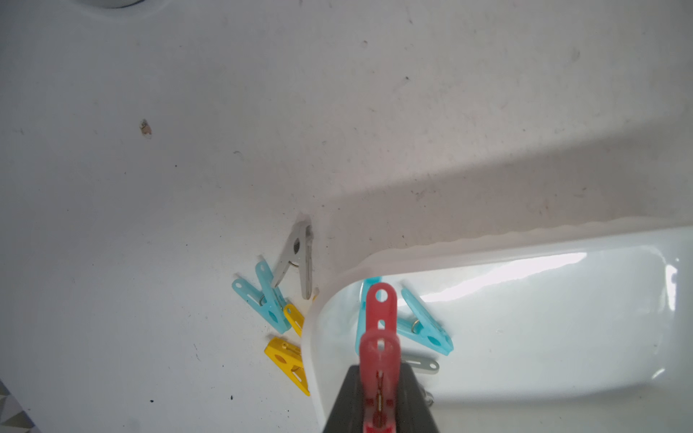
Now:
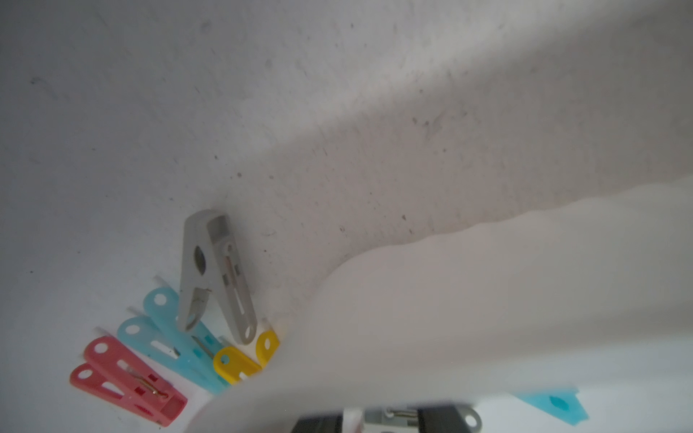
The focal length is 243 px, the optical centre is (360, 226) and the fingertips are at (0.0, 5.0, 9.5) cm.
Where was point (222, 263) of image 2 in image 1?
[306, 249]
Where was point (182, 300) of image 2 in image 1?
[278, 268]
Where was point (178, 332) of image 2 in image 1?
[270, 287]
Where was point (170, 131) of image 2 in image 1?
[294, 181]
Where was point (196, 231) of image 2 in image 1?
[299, 230]
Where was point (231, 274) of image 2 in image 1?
[308, 256]
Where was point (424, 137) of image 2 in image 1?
[415, 199]
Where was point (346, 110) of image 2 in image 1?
[381, 183]
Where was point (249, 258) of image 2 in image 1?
[317, 250]
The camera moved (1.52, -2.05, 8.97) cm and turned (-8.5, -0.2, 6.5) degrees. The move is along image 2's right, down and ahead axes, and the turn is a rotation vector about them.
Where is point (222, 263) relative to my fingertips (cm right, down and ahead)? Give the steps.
In image 1: (306, 249)
Lens distortion: small
With the camera's turn undone = (306, 249) rotated by (8.5, 0.2, -6.5) degrees = (308, 219)
Shift in x = 308 − 222 = 86 px
Pixels from centre = 308 − 360 = -52 px
Depth = (focal length × move right − pixels from centre × move ahead) / shift = (243 × 1.52 − (-52) × 8.97) / 86 = (369.36 − (-466.44)) / 86 = 835.8 / 86 = 9.7 cm
Right of the camera = (x − centre x) × depth / focal length = (222 − 360) × 9.7 / 243 = -5.5 cm
Down from the camera = (y − centre y) × depth / focal length = (263 − 226) × 9.7 / 243 = 1.5 cm
Offset = (right, down, depth) − fingertips = (-5.5, 1.5, 9.7) − (0.0, 5.0, 9.5) = (-5.5, -3.5, 0.2) cm
Between the fingers? no
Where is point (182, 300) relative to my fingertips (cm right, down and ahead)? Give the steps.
In image 1: (278, 268)
Lens distortion: small
With the camera's turn undone = (278, 268) rotated by (8.5, 0.2, -6.5) degrees = (283, 240)
Shift in x = 283 − 182 = 101 px
Pixels from centre = 283 − 360 = -77 px
Depth = (focal length × move right − pixels from centre × move ahead) / shift = (243 × 1.52 − (-77) × 8.97) / 101 = (369.36 − (-690.69)) / 101 = 1060.05 / 101 = 10.5 cm
Right of the camera ≈ -7.7 cm
Down from the camera ≈ 3.0 cm
Offset = (right, down, depth) − fingertips = (-7.7, 3.0, 10.5) − (0.0, 5.0, 9.5) = (-7.7, -2.0, 1.0) cm
Between the fingers? no
